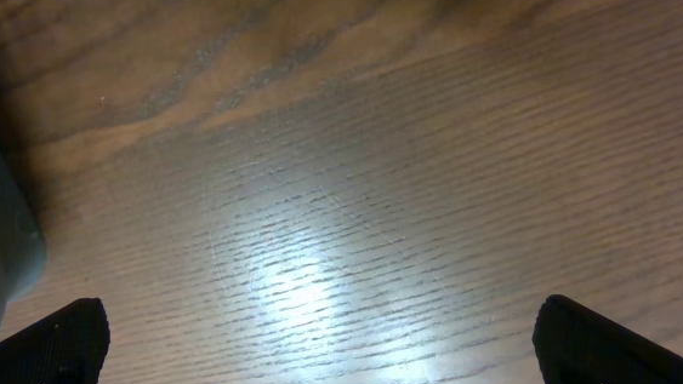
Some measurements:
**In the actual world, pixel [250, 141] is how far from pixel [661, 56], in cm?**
Around 18 centimetres, point to point.

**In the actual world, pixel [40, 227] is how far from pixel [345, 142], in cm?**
Around 17 centimetres, point to point.

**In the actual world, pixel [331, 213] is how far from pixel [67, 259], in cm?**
Around 15 centimetres, point to point.

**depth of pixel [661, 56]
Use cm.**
Roughly 16 centimetres.

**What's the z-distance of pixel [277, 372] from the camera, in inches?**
Approximately 9 inches.

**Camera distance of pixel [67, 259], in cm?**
Around 21 centimetres.

